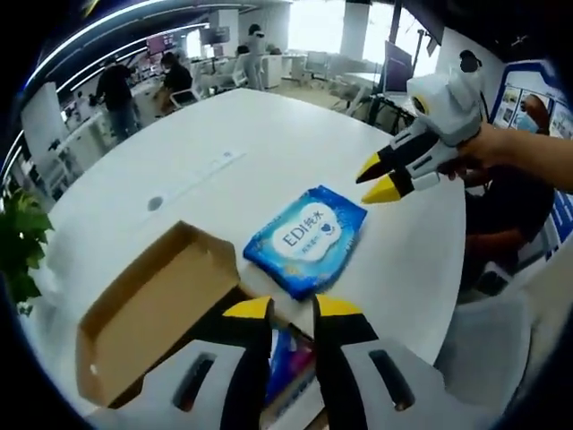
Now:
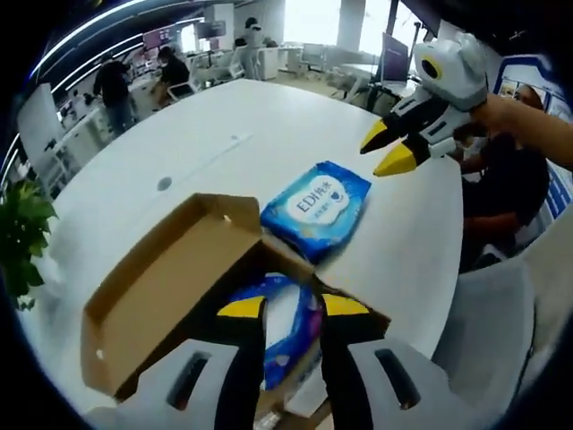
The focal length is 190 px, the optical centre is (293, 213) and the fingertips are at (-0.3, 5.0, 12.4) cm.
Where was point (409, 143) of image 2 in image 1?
[395, 176]
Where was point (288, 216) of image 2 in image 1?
[274, 250]
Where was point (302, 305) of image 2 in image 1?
[280, 348]
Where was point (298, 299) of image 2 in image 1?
[277, 341]
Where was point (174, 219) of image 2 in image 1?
[161, 245]
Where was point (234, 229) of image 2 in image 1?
[215, 267]
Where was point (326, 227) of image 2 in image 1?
[314, 263]
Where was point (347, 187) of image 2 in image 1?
[340, 216]
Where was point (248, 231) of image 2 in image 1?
[227, 272]
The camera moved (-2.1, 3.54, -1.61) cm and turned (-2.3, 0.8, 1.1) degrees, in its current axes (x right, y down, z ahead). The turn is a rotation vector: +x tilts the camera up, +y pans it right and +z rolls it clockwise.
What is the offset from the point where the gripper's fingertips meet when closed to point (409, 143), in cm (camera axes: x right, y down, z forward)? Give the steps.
Match in image 1: (395, 176)
Lens distortion: too large to triangulate
Estimated depth ~ 15.9 cm
Right of the camera ~ 12.0 cm
Down from the camera ~ -7.2 cm
Offset = (right, down, depth) - fingertips = (12.0, -7.2, 15.9) - (-0.3, 5.0, 12.4) = (12.3, -12.2, 3.5) cm
Would closing now pinch that exact spot? no
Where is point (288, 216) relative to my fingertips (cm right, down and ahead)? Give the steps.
Match in image 1: (274, 250)
Lens distortion: small
With the camera's turn undone = (274, 250) rotated by (2.3, -0.8, -1.1) degrees = (272, 243)
Parallax in y = 243 - 216 = 27 px
Pixels from centre = 243 - 213 = 30 px
Depth = (focal length * move down - pixels from centre * move ahead) / parallax = (190 * 3.54 - 30 * (-1.61)) / 27 = (672.6 - (-48.3)) / 27 = 720.9 / 27 = 26.7 cm
Right of the camera = (x - centre x) * depth / focal length = (288 - 293) * 26.7 / 190 = -0.7 cm
Down from the camera = (y - centre y) * depth / focal length = (216 - 213) * 26.7 / 190 = 0.4 cm
Offset = (right, down, depth) - fingertips = (-0.7, 0.4, 26.7) - (-0.3, 5.0, 12.4) = (-0.4, -4.6, 14.3) cm
Would closing now pinch that exact spot? no
